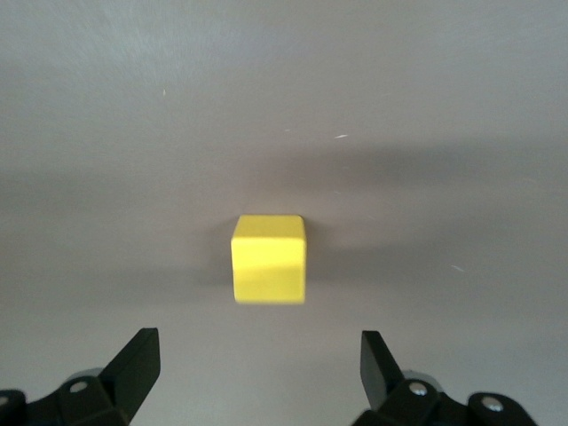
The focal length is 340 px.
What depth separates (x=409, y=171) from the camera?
25.9 centimetres

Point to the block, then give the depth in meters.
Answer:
(268, 257), 0.226 meters

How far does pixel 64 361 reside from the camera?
31.3 centimetres

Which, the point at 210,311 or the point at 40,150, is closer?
the point at 40,150

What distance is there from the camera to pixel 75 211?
267 mm

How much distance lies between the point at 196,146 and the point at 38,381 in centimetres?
27.4

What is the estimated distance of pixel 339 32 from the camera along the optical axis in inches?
8.99

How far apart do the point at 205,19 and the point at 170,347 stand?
0.268 meters

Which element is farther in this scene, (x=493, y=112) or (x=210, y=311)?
(x=210, y=311)

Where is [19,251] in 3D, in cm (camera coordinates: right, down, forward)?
(-21.8, 3.0, 27.8)

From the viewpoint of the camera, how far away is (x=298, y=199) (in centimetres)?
26.6

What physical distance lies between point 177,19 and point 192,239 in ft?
0.516

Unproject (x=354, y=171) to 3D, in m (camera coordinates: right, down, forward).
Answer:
(0.051, -0.032, 0.259)

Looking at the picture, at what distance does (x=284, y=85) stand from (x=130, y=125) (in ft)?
0.376

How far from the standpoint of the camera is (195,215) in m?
0.269

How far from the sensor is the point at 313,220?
271mm

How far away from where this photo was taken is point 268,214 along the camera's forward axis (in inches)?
10.58
